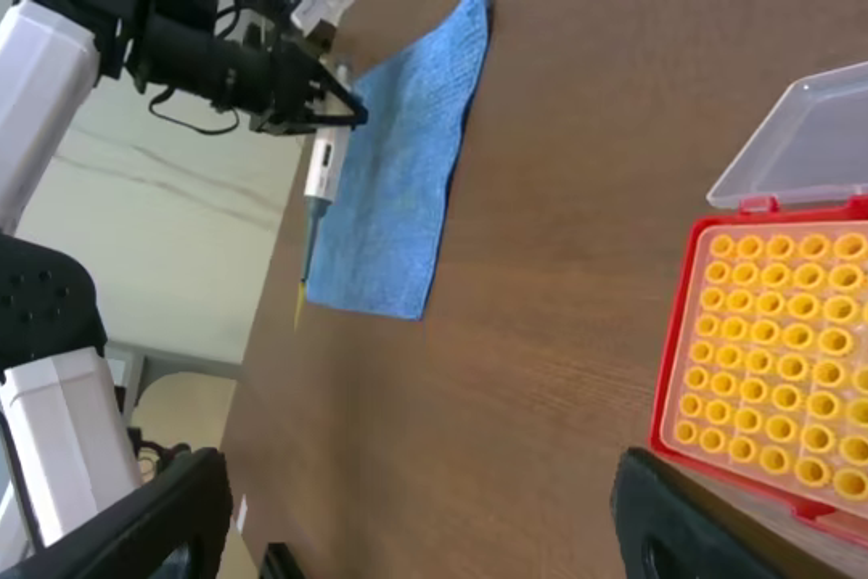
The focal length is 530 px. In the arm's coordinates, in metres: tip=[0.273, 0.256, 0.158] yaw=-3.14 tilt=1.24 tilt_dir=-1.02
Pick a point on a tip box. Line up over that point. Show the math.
Tip box: at (809, 370)
Going straight down, the gripper lands at: (739, 493)
Gap right in the image ≈ 0.028 m
Gap up in the image ≈ 0.030 m
Image right, in the arm's axes = (cos(yaw), sin(yaw)) = (cos(-3.14), sin(-3.14)) = (-1.000, -0.002)
Image up, in the arm's axes = (-sin(yaw), cos(yaw)) = (0.002, -1.000)
Move = gap right * image right + gap up * image up = 0.028 * (-1.000, -0.002) + 0.030 * (0.002, -1.000) = (-0.028, -0.030) m
Goal = tip + move = (0.273, 0.256) + (-0.028, -0.030) = (0.245, 0.226) m
Length of the move = sqrt((-0.028)^2 + (-0.030)^2) = 0.041 m
Lined up already (within 0.02 m)? 0.041 >= 0.02, so no
